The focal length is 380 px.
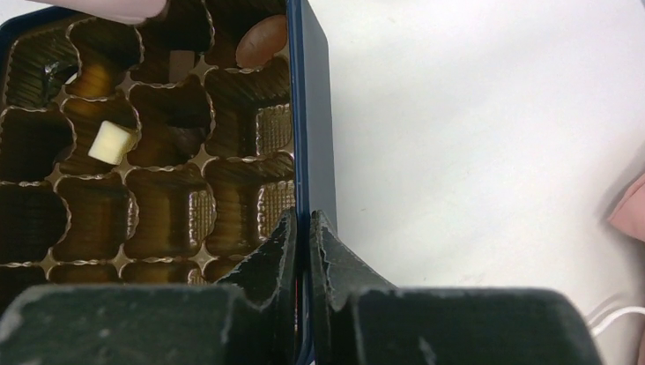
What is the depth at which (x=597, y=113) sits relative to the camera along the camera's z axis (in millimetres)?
365

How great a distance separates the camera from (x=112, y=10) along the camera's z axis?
97mm

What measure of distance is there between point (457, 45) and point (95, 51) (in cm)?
28.4

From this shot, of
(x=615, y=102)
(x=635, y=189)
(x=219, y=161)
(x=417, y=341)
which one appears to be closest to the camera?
(x=417, y=341)

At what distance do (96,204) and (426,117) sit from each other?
0.25 metres

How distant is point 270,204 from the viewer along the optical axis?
0.665 ft

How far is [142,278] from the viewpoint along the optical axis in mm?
188

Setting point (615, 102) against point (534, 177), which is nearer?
point (534, 177)

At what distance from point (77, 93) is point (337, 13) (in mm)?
207

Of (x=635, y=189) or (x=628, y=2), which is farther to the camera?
(x=628, y=2)

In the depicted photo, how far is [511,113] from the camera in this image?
13.46 inches

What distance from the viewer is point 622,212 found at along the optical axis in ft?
1.07

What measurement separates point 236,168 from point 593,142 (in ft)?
1.12

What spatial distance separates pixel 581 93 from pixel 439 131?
0.514ft

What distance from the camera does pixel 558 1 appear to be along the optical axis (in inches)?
14.60

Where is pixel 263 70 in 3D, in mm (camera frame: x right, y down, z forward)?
(-28, -54, 182)

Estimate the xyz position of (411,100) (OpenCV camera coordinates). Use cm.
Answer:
(7.4, -6.9, 32.0)

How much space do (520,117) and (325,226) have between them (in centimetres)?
29.2

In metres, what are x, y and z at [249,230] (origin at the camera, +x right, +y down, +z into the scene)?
(-0.038, 0.025, 0.199)

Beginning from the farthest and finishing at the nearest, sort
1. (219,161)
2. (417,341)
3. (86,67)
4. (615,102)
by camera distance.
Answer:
(615,102)
(86,67)
(219,161)
(417,341)

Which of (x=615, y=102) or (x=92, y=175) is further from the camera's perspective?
(x=615, y=102)

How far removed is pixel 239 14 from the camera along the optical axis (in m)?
0.19

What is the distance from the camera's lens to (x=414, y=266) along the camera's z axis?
0.992ft
